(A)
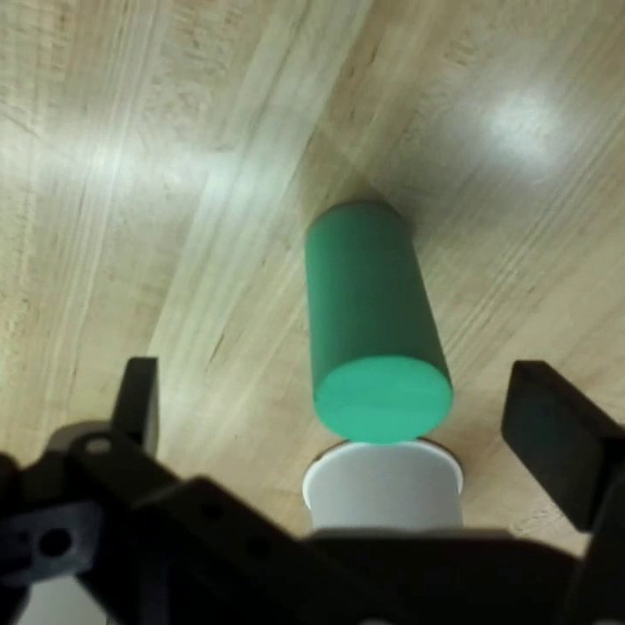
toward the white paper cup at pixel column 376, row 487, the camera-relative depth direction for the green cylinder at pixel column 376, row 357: farther
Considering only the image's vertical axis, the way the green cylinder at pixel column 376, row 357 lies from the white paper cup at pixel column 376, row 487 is up.
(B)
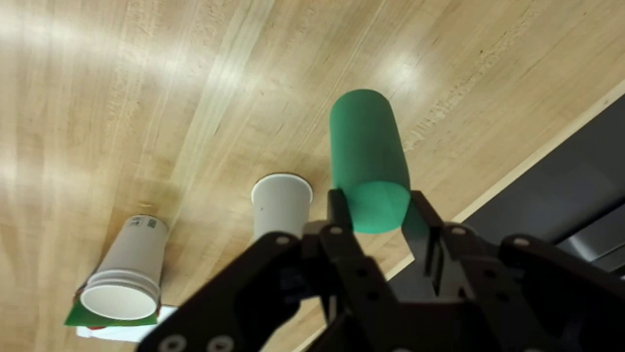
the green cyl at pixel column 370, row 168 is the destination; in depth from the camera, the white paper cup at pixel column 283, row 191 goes closer
